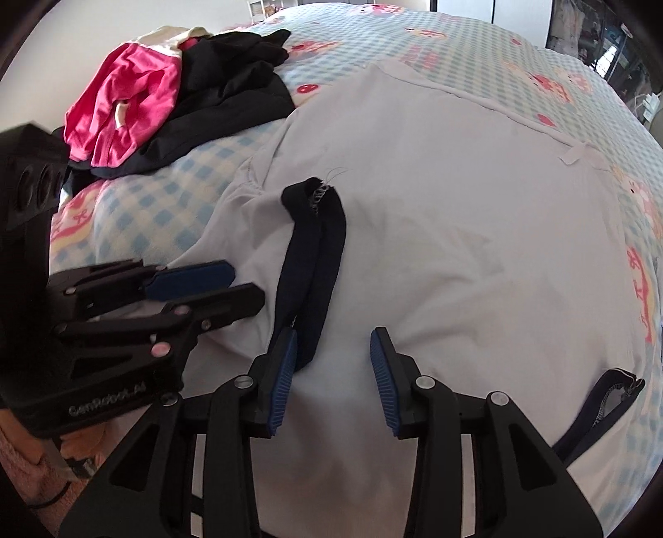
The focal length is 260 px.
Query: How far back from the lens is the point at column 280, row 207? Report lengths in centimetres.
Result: I'd estimate 14.1 cm.
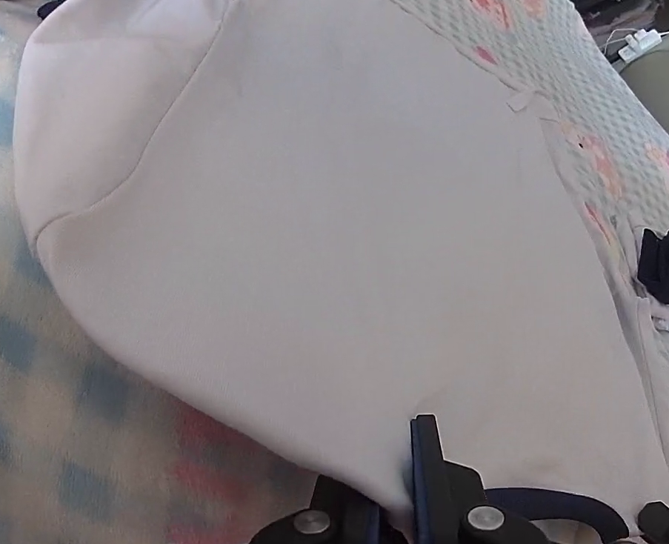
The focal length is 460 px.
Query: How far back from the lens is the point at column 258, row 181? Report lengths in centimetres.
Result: I'd estimate 15.4 cm.
